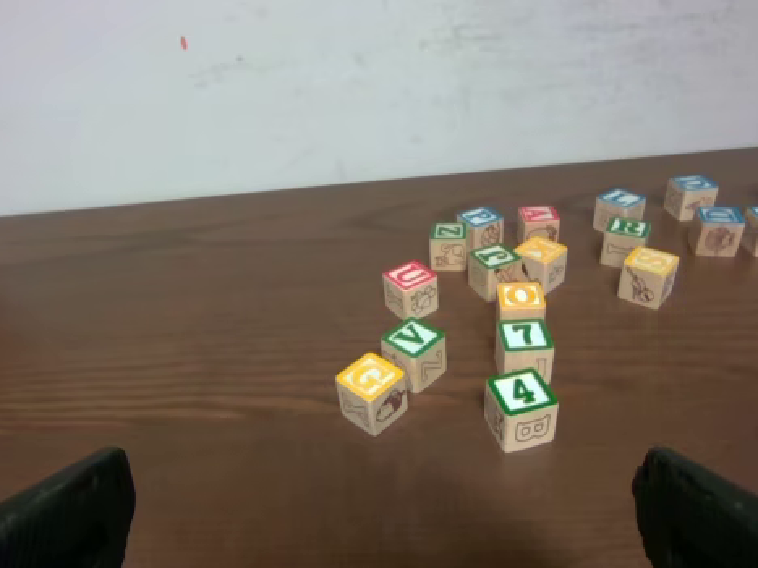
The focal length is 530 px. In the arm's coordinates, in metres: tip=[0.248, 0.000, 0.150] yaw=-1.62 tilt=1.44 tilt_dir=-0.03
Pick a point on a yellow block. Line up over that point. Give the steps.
Yellow block: pixel (371, 394)
Going straight down, the gripper lands: below the image
Error right in the image ≈ -0.015 m
Error up in the image ≈ 0.151 m
Image right, in the arm's axes = (cos(yaw), sin(yaw)) = (cos(-1.62), sin(-1.62)) = (-0.049, -0.999)
Image up, in the arm's axes = (-sin(yaw), cos(yaw)) = (0.999, -0.049)
Move = error right × image right + error up × image up = -0.015 × (-0.049, -0.999) + 0.151 × (0.999, -0.049) = (0.152, 0.008) m
Goal = tip + move = (0.248, 0.000) + (0.152, 0.008) = (0.400, 0.008) m
Distance to move = √(0.152² + 0.008²) = 0.152 m
Lined up already (within 0.02 m)? 0.152 ≥ 0.02, so no
